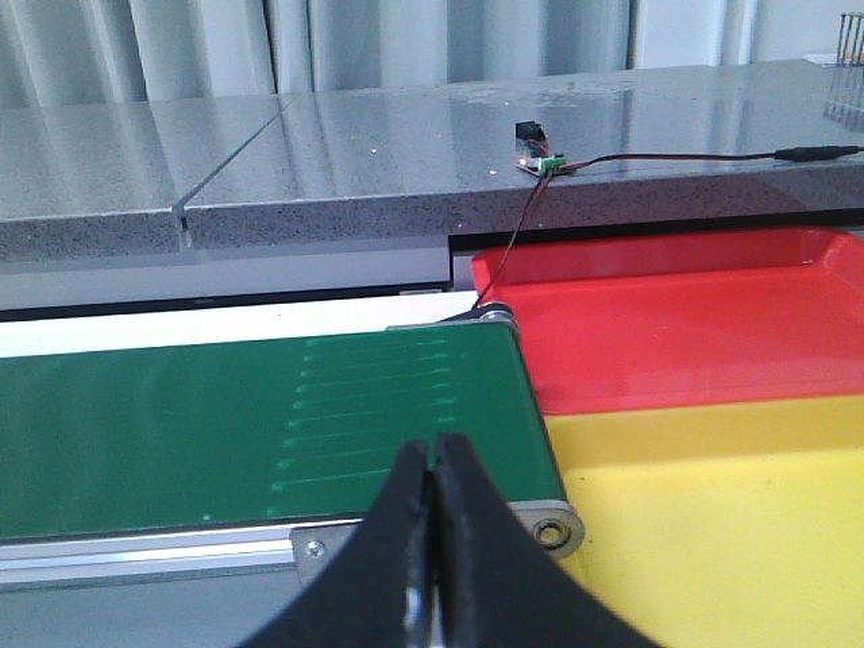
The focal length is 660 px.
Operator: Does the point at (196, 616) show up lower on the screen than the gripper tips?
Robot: Yes.
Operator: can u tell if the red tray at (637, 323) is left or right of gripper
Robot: Compared with the jaws, the red tray at (637, 323) is off to the right.
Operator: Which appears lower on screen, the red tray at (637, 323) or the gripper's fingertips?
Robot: The gripper's fingertips are lower in the camera image.
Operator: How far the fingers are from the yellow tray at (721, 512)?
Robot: The distance separating the yellow tray at (721, 512) from the fingertips is 0.279 m.
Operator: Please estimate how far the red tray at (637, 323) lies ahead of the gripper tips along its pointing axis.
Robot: Measured along the approach axis, the fingertips are short of the red tray at (637, 323) by 0.391 m.
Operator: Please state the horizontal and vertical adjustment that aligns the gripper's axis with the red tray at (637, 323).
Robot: Aligning the claw with the red tray at (637, 323) in the gripper's frame takes 0.159 m right and 0.124 m down.
